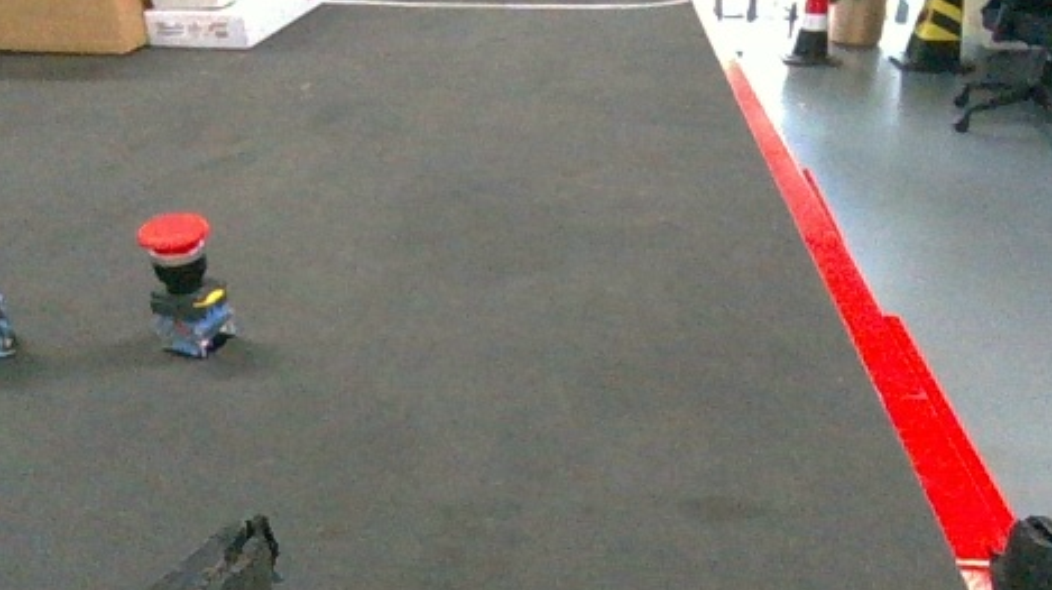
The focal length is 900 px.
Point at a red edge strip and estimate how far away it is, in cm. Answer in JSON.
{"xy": [963, 494], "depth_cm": 44.4}
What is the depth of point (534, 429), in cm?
48.0
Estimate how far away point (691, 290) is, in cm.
62.5
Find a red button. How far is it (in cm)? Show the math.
Location: (176, 232)
Opposite edges: (137, 234), (207, 234)
Span in pixels = 207 - 137 = 70 px
True span ≈ 3.8 cm
Distance from the camera = focal length · true span / span in pixels = 900 · 3.8 / 70 = 48.9 cm
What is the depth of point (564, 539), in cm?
40.9
